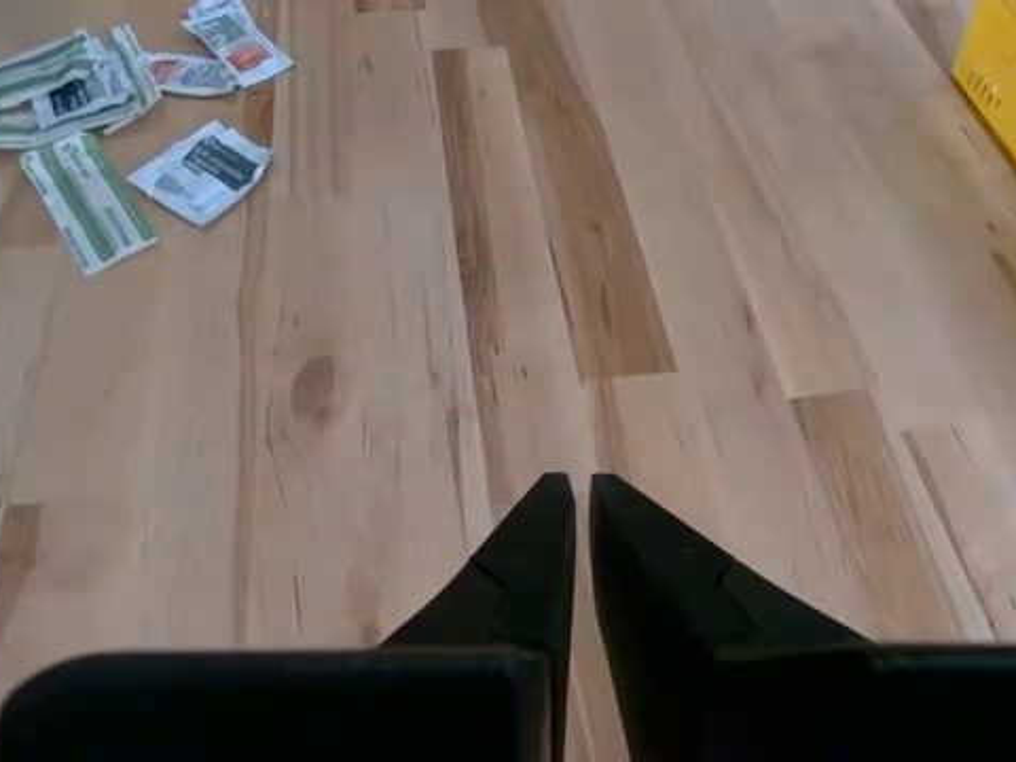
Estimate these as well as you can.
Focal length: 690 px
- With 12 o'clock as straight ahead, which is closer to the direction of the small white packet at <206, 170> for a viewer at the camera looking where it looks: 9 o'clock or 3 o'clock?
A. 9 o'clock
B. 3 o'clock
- A
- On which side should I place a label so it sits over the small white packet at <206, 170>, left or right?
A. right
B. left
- B
